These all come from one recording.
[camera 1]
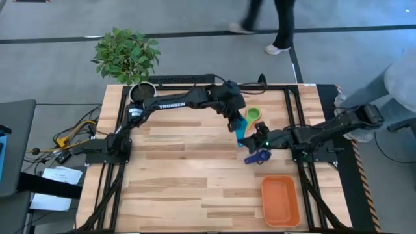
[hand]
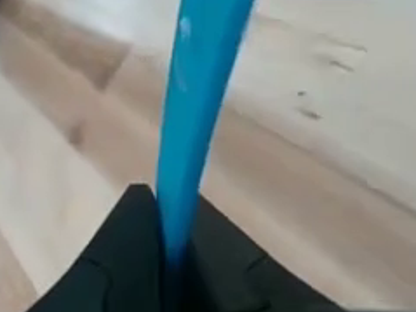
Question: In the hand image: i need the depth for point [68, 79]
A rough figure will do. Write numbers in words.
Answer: Forty-three centimetres

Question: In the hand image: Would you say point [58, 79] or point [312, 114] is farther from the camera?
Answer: Point [58, 79]

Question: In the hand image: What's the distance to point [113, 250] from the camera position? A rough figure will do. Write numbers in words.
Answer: Eight centimetres

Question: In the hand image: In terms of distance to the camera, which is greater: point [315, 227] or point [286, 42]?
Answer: Point [286, 42]

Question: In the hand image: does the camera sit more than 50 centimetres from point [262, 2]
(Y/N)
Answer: N

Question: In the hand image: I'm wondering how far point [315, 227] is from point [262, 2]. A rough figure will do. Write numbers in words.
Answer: Thirteen centimetres

